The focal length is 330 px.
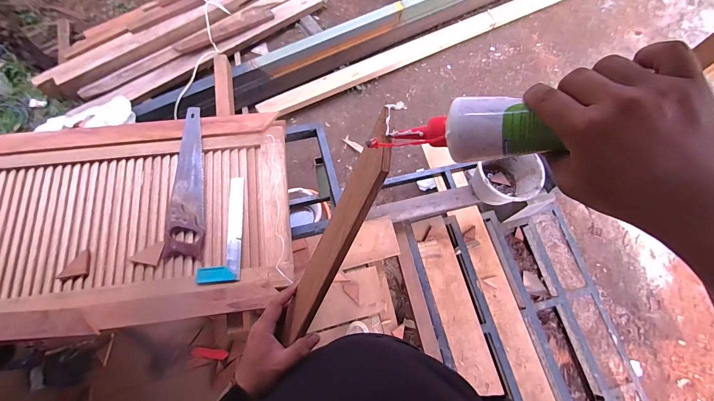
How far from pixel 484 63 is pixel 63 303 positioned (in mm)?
2785

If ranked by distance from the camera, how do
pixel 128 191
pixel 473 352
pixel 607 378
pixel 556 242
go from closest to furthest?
pixel 128 191 < pixel 473 352 < pixel 607 378 < pixel 556 242

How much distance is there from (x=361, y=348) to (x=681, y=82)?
43.5cm

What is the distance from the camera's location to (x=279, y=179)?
989 millimetres

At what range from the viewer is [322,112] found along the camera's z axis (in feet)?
8.273

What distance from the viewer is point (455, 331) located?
1.554 m

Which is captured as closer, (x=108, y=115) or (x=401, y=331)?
(x=401, y=331)

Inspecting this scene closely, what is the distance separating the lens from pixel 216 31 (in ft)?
7.896

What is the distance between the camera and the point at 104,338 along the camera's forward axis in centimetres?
123.0

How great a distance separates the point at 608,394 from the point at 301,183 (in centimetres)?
221.1

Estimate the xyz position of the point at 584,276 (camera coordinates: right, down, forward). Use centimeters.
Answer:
(146.5, 48.7, 210.3)

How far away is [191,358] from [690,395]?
266.5cm

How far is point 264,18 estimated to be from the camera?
98.80 inches

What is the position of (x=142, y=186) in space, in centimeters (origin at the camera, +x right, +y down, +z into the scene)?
(-63.8, -4.1, 96.9)

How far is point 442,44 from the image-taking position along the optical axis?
2.537 metres

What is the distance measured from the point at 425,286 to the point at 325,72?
5.797 feet

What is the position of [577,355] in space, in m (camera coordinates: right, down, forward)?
(1.278, 0.902, 1.894)

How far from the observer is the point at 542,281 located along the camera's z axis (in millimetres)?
2042

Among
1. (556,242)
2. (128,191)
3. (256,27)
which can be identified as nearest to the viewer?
(128,191)

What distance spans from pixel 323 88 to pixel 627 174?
2.428 metres

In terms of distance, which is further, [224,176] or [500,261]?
[500,261]

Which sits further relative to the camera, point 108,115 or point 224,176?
point 108,115

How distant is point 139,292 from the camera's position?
868 millimetres
